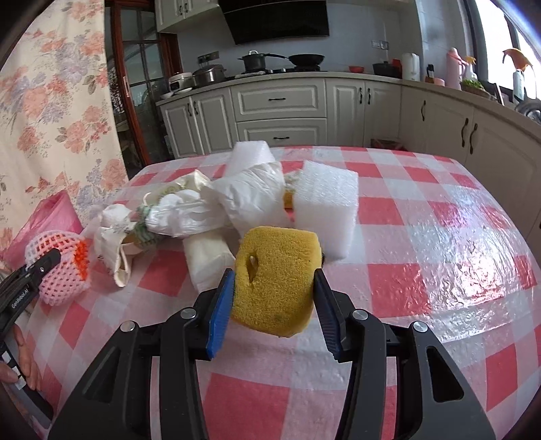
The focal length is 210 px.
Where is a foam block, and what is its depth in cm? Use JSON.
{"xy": [325, 197], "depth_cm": 15.4}
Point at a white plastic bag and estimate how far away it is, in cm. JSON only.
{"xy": [250, 196], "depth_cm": 18.1}
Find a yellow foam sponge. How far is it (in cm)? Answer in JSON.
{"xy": [277, 262], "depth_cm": 12.1}
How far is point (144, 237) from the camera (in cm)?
19.3
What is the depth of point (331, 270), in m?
0.179
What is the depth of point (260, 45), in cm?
146.7
